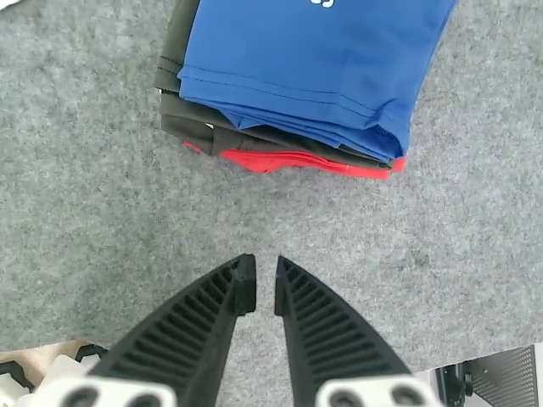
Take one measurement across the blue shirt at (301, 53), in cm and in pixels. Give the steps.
Actual size ≈ 14.1 cm
Endpoints: (192, 29), (422, 81)
Size in the image = sqrt((422 - 192)^2 + (81 - 29)^2) = 236 px
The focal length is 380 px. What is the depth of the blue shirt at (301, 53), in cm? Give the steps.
Distance = focal length * actual size / size in the image = 380 * 14.1 / 236 = 22.7 cm
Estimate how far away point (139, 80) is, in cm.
24.8
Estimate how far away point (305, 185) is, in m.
0.286
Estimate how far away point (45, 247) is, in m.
0.248
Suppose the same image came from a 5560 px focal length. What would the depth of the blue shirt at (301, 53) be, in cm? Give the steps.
Distance = focal length * actual size / size in the image = 5560 * 14.1 / 236 = 332.2 cm
